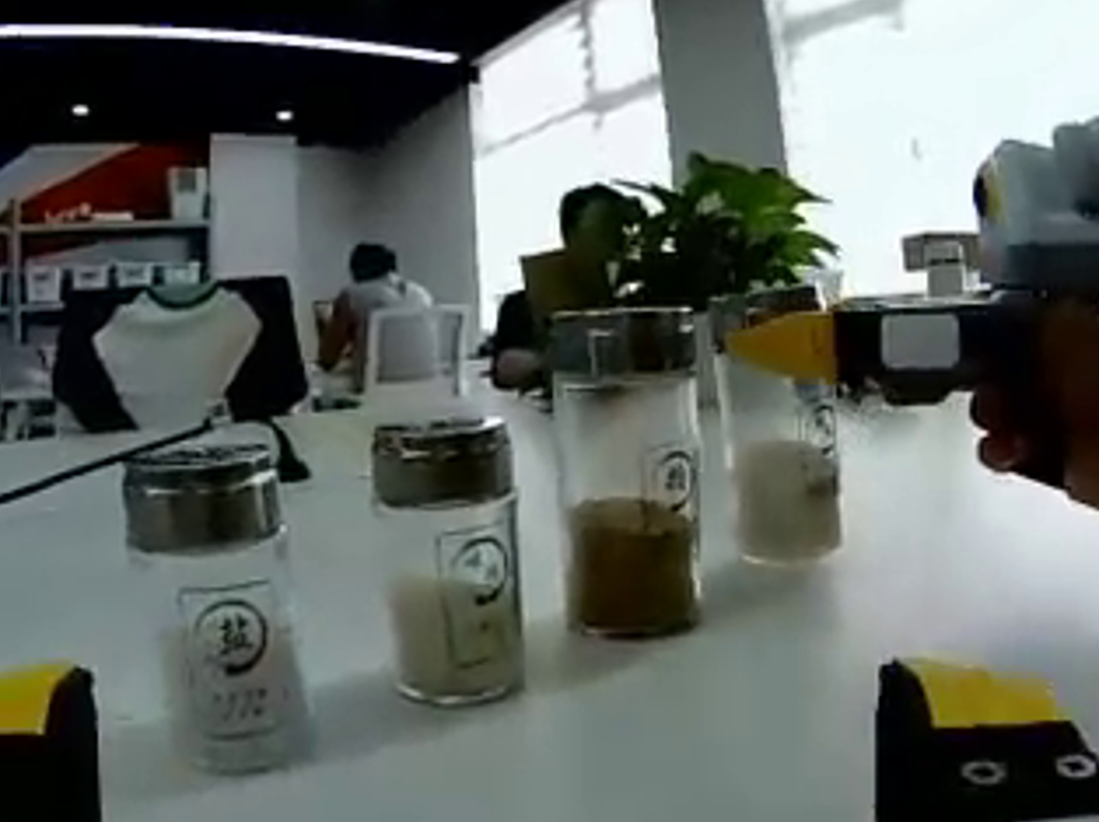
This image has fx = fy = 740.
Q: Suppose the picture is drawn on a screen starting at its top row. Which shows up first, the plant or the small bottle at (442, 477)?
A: the plant
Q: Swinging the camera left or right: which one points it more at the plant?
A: right
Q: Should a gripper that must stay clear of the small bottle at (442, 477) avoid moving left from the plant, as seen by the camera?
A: yes
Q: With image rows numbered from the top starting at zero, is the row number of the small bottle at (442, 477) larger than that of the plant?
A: yes
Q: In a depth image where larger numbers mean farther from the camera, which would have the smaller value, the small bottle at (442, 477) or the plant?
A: the small bottle
